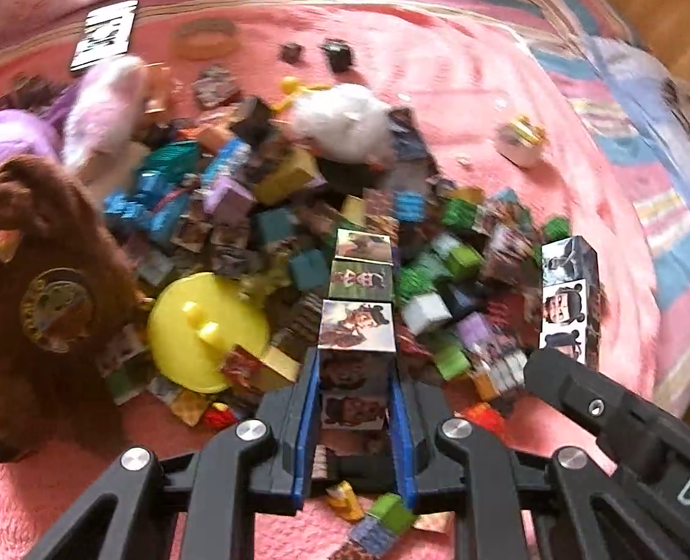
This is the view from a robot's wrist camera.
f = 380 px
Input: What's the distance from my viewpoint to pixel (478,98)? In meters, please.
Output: Somewhere near 0.454 m.
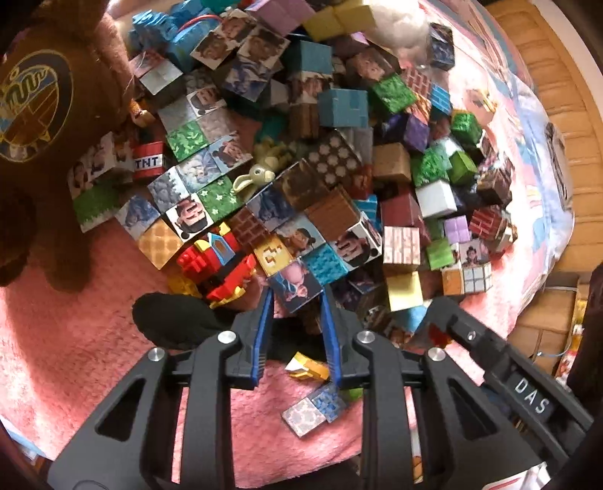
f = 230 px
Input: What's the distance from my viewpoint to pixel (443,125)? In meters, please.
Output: Somewhere near 0.160 m.
